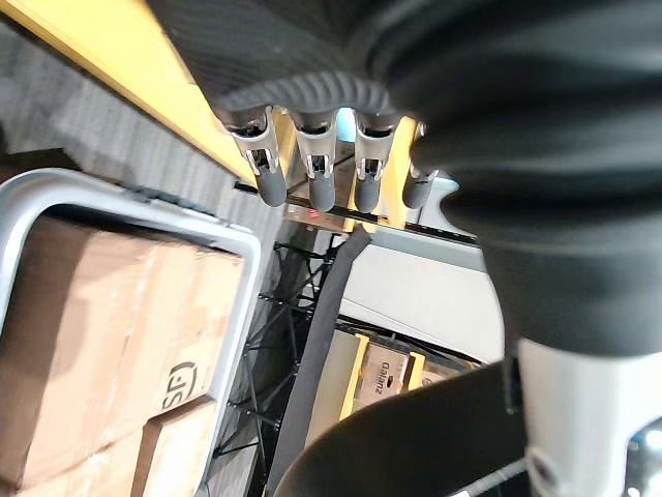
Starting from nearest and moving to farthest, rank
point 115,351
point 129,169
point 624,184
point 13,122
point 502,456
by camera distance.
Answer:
1. point 624,184
2. point 502,456
3. point 115,351
4. point 13,122
5. point 129,169

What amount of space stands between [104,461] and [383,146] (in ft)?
1.515

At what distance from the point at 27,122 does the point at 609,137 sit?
86.2 centimetres

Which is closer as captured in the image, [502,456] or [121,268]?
[502,456]

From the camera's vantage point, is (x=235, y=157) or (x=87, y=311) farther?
(x=235, y=157)

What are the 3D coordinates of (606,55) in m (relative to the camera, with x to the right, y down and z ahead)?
(0.033, -0.025, 0.038)

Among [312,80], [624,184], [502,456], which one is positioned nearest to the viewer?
[624,184]

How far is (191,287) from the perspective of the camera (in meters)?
0.430

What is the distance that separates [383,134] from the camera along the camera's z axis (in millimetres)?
125

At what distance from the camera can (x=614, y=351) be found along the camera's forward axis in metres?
0.052

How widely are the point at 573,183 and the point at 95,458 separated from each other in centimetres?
48.6

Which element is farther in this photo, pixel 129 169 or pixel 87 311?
pixel 129 169

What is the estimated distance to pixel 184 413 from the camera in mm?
483

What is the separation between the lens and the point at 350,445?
10.1 cm

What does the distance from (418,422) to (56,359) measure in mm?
328

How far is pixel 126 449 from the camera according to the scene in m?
0.385

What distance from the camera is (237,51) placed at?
0.228 feet

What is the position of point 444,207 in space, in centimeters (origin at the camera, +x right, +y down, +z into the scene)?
(2.2, -1.1, 6.6)

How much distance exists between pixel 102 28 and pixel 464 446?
716mm

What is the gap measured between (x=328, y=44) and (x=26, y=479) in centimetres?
42.9

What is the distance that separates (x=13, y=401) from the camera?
0.266 metres

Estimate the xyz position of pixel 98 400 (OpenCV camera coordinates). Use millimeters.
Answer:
(-258, 150, 326)

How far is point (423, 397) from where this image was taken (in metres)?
0.113
